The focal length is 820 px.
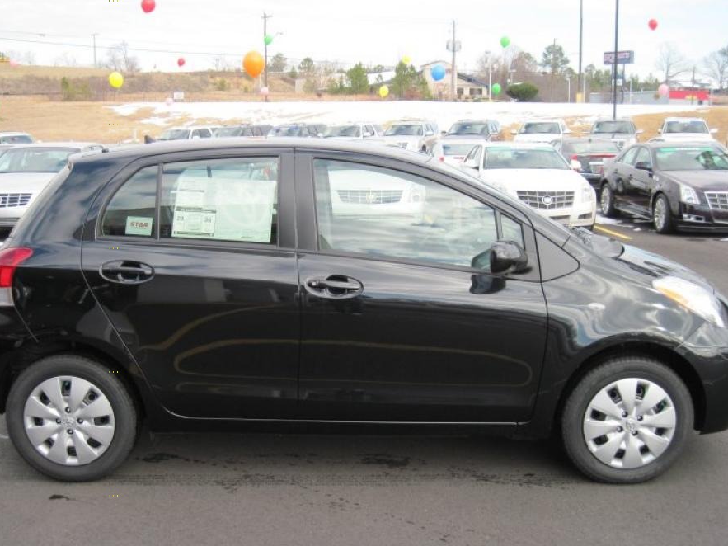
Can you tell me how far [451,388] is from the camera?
407cm

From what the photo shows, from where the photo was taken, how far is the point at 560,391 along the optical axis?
4.10 meters

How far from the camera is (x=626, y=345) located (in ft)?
13.4

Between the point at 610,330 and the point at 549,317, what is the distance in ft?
1.00

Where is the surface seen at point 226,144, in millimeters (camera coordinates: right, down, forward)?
(-722, -672, 4301)

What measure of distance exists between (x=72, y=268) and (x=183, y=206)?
63 centimetres

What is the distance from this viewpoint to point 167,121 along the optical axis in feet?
189

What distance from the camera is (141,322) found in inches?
160

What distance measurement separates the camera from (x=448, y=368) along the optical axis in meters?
4.04

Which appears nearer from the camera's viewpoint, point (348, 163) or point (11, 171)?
point (348, 163)

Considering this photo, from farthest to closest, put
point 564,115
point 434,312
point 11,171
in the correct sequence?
1. point 564,115
2. point 11,171
3. point 434,312

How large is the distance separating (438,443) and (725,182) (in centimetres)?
1073

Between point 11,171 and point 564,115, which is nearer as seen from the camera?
point 11,171

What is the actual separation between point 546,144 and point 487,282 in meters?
12.0

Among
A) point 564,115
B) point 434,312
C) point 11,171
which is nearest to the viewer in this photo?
point 434,312

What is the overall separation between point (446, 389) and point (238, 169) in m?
1.54

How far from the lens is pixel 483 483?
4191mm

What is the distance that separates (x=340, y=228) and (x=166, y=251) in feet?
2.86

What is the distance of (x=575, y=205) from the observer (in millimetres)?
13018

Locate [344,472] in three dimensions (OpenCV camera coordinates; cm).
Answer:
(-10, 105, 434)

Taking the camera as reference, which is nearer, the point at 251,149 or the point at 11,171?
the point at 251,149

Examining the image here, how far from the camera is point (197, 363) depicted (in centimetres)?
409

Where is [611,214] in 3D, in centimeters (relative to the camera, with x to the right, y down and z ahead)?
(517, -121, 1710)
